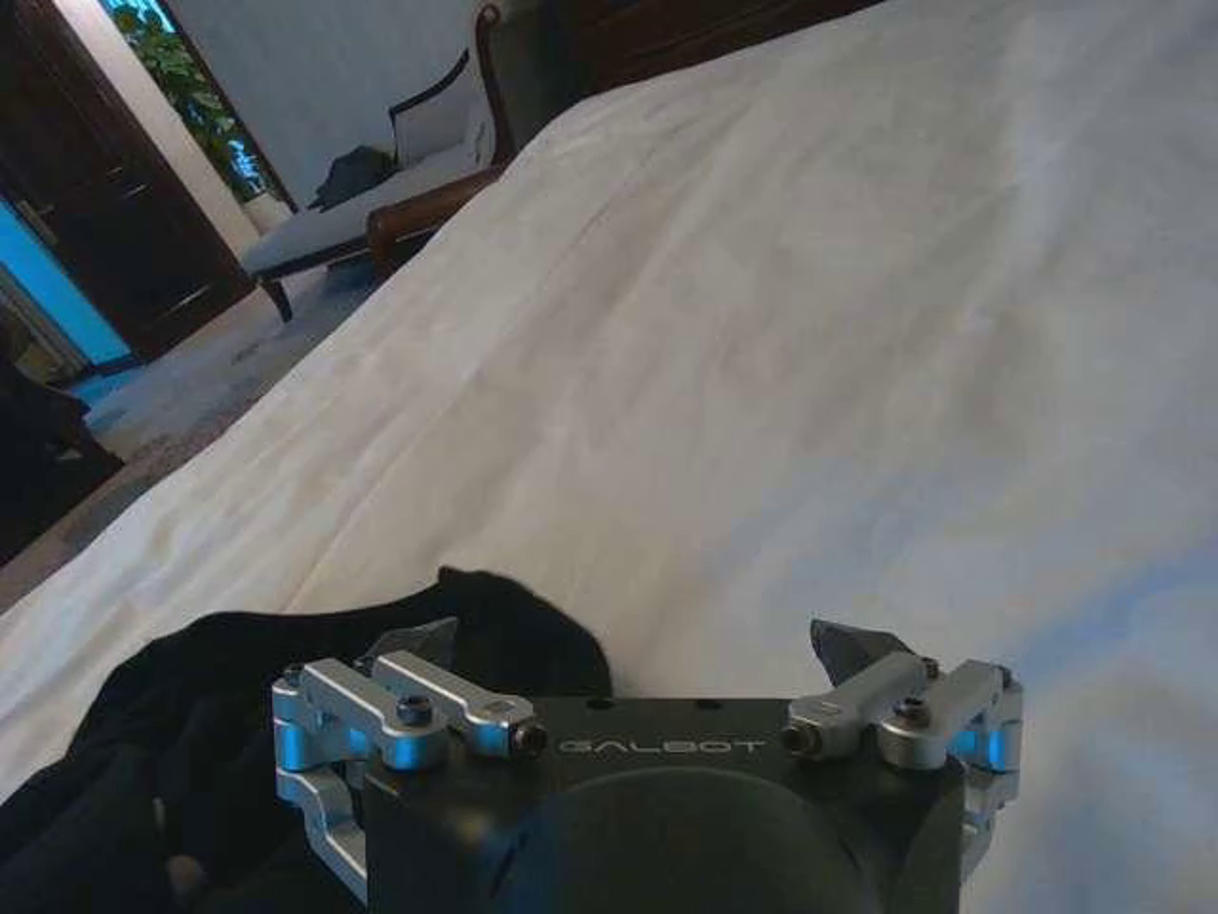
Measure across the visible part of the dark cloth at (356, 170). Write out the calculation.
Physical size ≈ 40.3 cm
Endpoints: (316, 191), (389, 155)
Size in the image = √((389 - 316)² + (191 - 155)²) = 81 px
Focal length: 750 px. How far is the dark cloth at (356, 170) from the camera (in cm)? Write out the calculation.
Depth = focal length · physical size / size in the image = 750 · 40.3 / 81 = 373.1 cm
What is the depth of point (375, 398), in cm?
63.7
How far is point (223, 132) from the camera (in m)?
4.60
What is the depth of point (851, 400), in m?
0.37
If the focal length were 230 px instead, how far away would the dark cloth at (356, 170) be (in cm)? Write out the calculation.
Depth = focal length · physical size / size in the image = 230 · 40.3 / 81 = 114.4 cm
